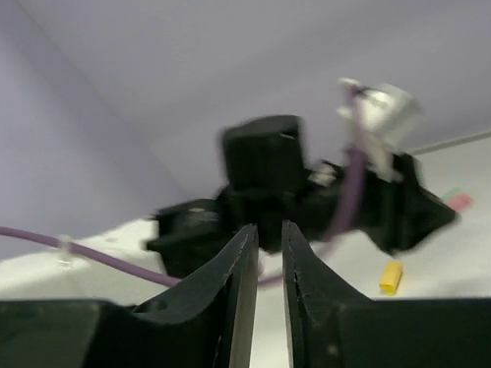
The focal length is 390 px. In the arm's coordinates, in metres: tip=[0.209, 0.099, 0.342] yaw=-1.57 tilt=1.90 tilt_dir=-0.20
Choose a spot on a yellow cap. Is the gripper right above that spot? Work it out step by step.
Yellow cap: at (394, 270)
Where the gripper would land: below the picture
Error right in the picture ≈ -0.004 m
Error up in the picture ≈ 0.278 m
Picture right, in the arm's axes = (cos(yaw), sin(yaw)) = (cos(-1.57), sin(-1.57)) = (0.001, -1.000)
Picture up, in the arm's axes = (-sin(yaw), cos(yaw)) = (1.000, 0.001)
Move = error right · picture right + error up · picture up = -0.004 · (0.001, -1.000) + 0.278 · (1.000, 0.001) = (0.278, 0.004) m
Goal = tip + move = (0.209, 0.099) + (0.278, 0.004) = (0.487, 0.103) m
Distance to move = √(0.278² + 0.004²) = 0.278 m
Lined up (within 0.02 m)? 0.278 ≥ 0.02, so no
